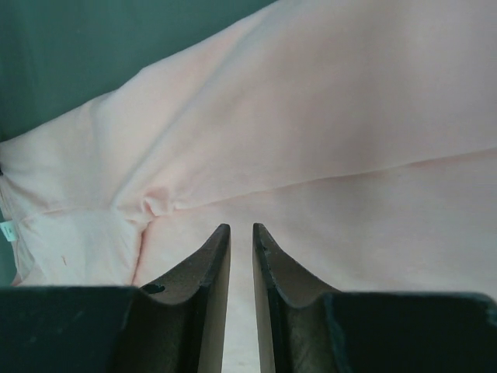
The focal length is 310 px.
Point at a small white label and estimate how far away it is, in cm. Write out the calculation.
Pixel: (8, 227)
Edge pixels: (5, 221), (12, 241)
Span in pixels = √((12 − 5)² + (241 − 221)²) = 21 px
Physical span ≈ 2.5 cm
Depth = focal length × physical span / span in pixels = 310 × 2.5 / 21 = 36.9 cm
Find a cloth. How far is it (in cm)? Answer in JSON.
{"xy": [331, 122], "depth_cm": 15.4}
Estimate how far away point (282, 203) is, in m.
0.178
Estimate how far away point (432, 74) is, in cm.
12.9
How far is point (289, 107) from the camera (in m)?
0.164
